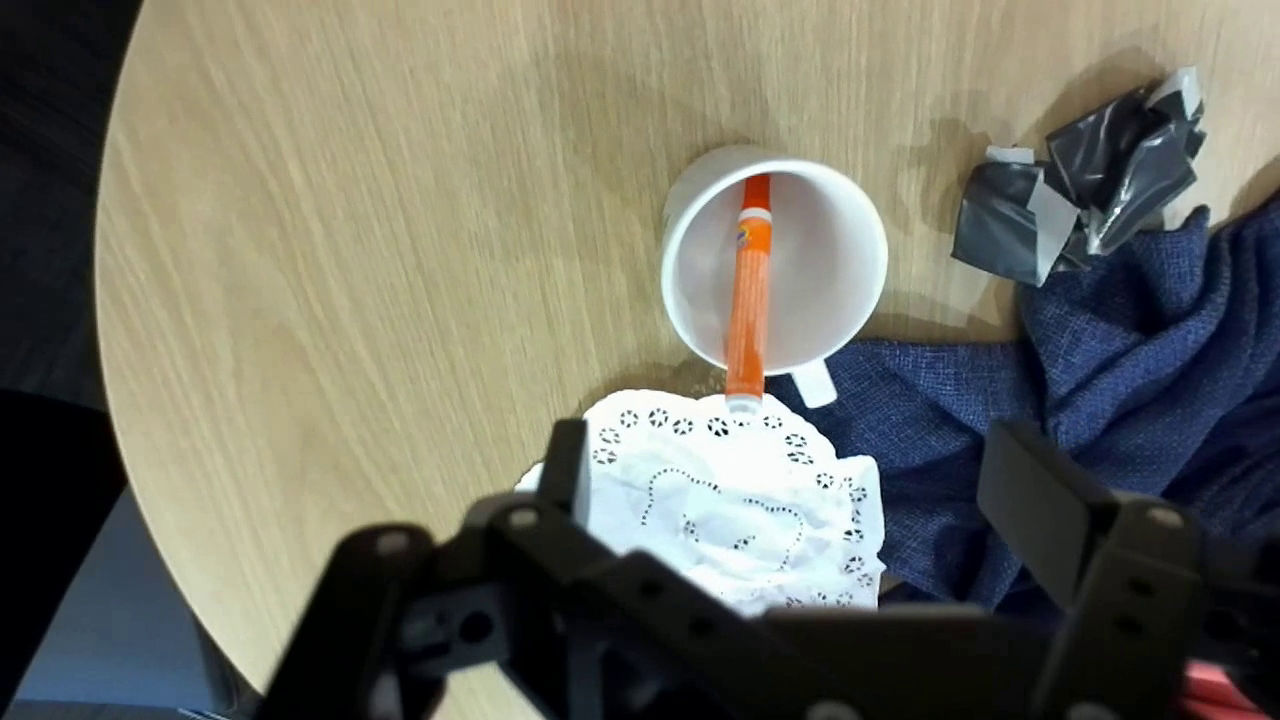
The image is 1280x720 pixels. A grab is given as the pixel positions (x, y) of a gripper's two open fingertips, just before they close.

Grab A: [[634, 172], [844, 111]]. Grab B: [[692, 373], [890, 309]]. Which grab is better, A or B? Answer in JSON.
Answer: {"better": "B", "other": "slips"}

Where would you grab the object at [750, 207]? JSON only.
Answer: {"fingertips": [[690, 369], [889, 313]]}

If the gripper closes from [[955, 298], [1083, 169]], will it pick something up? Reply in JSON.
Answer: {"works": true}

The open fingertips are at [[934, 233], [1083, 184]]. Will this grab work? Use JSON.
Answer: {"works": true}

